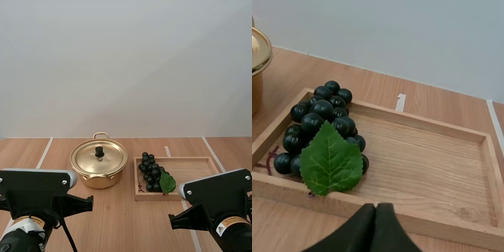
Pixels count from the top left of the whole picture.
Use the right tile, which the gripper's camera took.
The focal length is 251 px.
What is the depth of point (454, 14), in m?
0.39
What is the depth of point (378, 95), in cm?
40.3
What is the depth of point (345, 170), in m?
0.22
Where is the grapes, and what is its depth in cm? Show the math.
Position in the image: (320, 123)
Edges: (304, 131), (318, 115)
Size in the image = sqrt((318 - 304)^2 + (131 - 115)^2) = 21 px
Physical size ≈ 1.9 cm
Distance = focal length * physical size / size in the image = 251 * 1.9 / 21 = 22.7 cm
